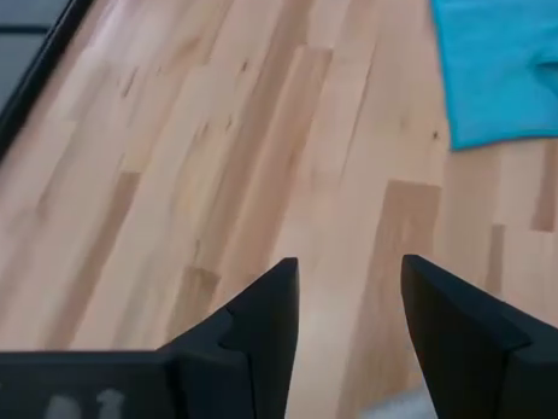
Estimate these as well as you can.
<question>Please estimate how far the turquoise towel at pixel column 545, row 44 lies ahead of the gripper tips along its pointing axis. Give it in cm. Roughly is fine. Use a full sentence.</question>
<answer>Projected onto the approach axis, the distance from the fingertips to the turquoise towel at pixel column 545, row 44 comes to 29 cm.</answer>
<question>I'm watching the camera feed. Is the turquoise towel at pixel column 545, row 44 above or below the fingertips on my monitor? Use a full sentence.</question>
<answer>In the picture, the turquoise towel at pixel column 545, row 44 is above the fingertips.</answer>
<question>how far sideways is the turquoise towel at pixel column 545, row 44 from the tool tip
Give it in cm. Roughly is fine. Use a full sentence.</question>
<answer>The sideways correction needed to align the end effector with the turquoise towel at pixel column 545, row 44 is 20 cm right.</answer>
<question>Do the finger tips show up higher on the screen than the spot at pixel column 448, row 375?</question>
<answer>Yes.</answer>
